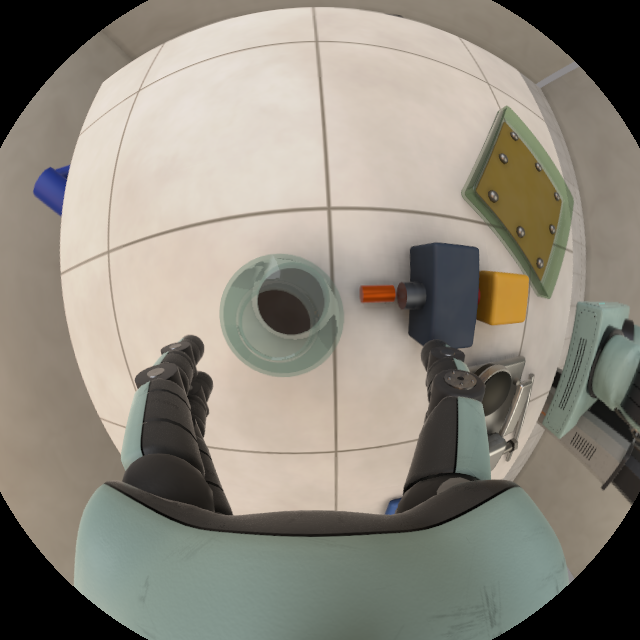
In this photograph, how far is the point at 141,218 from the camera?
0.172 metres

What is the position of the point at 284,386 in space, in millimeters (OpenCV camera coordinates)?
(-37, 70, 222)

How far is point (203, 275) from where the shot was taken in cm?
19.2

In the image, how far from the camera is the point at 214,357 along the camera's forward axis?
212 millimetres

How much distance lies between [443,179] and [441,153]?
35mm

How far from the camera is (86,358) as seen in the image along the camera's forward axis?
0.211 m

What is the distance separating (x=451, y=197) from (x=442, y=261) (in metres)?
0.102

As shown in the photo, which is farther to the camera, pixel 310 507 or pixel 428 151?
pixel 310 507

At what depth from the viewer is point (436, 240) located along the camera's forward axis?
7.46 inches

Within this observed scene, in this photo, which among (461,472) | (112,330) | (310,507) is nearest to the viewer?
(461,472)

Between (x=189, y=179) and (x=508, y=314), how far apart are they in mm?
344

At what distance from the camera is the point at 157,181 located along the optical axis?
0.163 meters

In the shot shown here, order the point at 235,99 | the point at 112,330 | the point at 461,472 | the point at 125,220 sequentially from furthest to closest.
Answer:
the point at 112,330 → the point at 125,220 → the point at 235,99 → the point at 461,472

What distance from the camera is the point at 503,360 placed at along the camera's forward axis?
0.713 ft

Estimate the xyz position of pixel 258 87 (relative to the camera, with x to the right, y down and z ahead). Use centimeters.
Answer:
(-7.0, -26.4, 14.0)

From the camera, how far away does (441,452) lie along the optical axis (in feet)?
0.164

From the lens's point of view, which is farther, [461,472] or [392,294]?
[392,294]

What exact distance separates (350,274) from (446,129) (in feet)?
0.726

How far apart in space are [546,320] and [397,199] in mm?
313

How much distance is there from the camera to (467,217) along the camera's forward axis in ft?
0.600

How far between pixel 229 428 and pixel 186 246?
21.8cm

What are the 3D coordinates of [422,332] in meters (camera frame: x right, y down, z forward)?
(0.089, 0.011, 0.176)
